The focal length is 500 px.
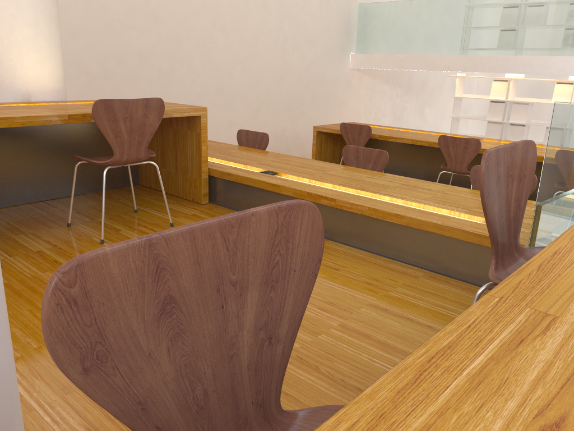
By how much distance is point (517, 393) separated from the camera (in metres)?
0.42

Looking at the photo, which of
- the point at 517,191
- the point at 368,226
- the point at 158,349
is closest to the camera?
the point at 158,349

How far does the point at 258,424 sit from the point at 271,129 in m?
6.63

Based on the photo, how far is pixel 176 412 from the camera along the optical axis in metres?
0.55

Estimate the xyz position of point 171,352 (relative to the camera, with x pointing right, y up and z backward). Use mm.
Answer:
(-126, -150, -545)

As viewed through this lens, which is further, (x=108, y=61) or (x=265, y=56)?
(x=265, y=56)

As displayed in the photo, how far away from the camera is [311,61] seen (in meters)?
7.42

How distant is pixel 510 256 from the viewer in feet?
4.34

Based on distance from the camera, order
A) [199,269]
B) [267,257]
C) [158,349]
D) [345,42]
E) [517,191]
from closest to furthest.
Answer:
[158,349], [199,269], [267,257], [517,191], [345,42]

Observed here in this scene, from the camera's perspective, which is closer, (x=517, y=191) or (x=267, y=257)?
(x=267, y=257)

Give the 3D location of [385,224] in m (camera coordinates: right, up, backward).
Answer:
(0.47, -0.04, -2.36)

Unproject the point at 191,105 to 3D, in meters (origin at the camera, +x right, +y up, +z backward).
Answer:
(-0.59, 0.68, -3.06)

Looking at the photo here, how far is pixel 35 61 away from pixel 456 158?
3338mm

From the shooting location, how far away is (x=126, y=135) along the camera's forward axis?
2428mm

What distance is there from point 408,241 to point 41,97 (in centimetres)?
235

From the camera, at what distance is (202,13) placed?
582 cm

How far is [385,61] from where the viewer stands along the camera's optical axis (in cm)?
770

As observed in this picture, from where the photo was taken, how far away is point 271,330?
657 mm

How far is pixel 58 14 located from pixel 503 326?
10.9ft

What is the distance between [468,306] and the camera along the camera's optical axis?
1917mm

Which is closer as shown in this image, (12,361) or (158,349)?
(158,349)

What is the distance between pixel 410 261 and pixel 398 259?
62mm

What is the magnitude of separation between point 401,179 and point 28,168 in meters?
2.26
